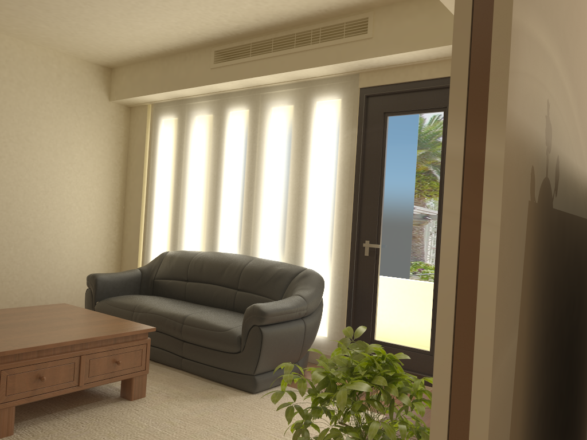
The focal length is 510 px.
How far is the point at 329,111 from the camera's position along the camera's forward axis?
4.59m

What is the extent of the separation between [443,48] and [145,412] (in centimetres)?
324

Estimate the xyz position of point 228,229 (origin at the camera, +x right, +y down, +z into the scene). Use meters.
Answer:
(-0.68, 0.10, 5.28)

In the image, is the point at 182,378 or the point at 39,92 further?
the point at 39,92

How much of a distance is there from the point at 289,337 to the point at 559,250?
2.69m

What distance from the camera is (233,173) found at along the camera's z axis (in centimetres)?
528

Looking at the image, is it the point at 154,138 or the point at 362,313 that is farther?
the point at 154,138

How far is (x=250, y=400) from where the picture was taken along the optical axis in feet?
11.6

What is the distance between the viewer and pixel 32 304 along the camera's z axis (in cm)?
555

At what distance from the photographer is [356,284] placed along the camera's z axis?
4.40 metres

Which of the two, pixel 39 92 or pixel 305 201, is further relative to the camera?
pixel 39 92

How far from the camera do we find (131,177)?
635 cm

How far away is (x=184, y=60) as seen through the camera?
5.38 m

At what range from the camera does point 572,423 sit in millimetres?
1783

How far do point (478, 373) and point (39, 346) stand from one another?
2637mm

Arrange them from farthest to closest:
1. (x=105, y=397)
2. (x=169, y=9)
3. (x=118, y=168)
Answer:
1. (x=118, y=168)
2. (x=169, y=9)
3. (x=105, y=397)

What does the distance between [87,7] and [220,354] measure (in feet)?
10.3

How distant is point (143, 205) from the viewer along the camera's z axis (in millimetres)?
6219

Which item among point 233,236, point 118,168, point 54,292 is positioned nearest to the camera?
point 233,236

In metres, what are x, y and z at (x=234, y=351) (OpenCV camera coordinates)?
(-0.44, 0.98, 3.77)

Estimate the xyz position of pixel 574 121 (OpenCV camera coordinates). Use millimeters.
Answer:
(842, -297, 1526)

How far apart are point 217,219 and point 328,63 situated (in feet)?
6.67

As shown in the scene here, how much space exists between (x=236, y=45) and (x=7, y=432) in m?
3.71
